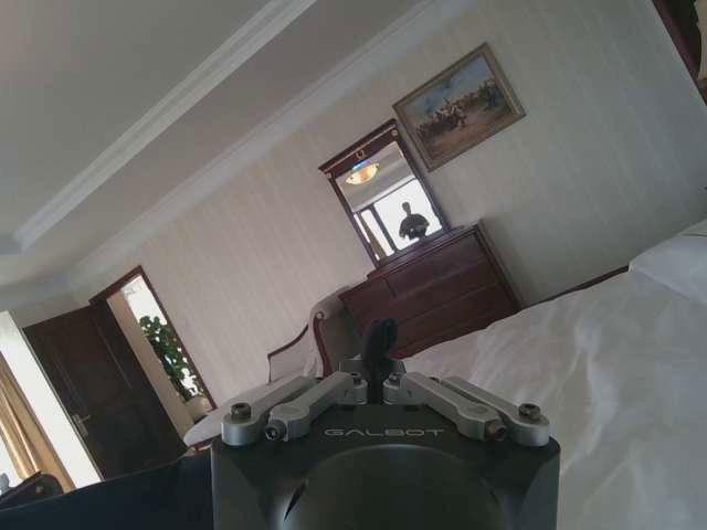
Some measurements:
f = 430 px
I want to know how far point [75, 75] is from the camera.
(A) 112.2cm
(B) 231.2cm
(B)
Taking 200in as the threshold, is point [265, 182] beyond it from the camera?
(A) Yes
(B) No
(B)
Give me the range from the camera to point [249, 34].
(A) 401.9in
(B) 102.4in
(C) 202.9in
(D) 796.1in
(B)
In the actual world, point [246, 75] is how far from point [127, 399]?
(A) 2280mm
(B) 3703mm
(B)
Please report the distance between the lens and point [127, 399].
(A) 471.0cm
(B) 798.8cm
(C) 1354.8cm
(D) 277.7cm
(A)
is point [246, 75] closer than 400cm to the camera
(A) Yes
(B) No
(A)
